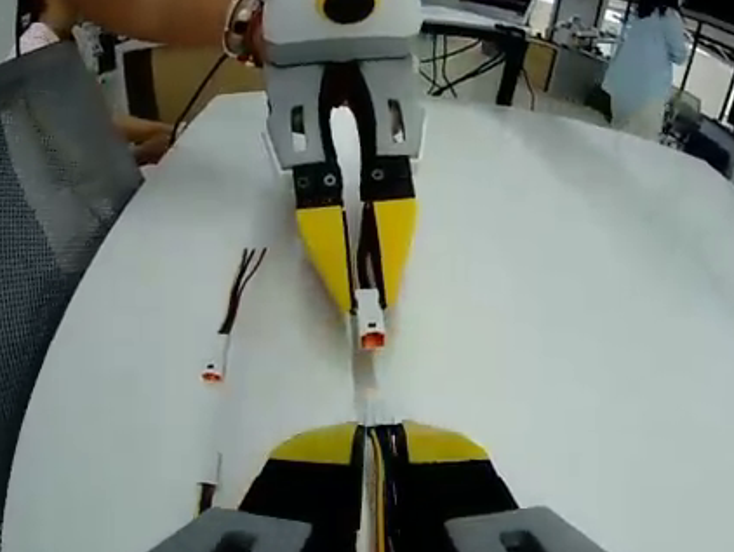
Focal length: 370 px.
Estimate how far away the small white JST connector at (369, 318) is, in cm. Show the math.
Real size ≈ 2.7 cm
Edge pixels: (366, 289), (373, 349)
Apparent size = √((373 − 366)² + (349 − 289)²) = 60 px
Depth = focal length × real size ÷ apparent size = 370 × 2.7 ÷ 60 = 16.7 cm
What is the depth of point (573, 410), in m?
0.165
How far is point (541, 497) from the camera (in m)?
0.130
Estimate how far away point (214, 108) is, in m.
0.457
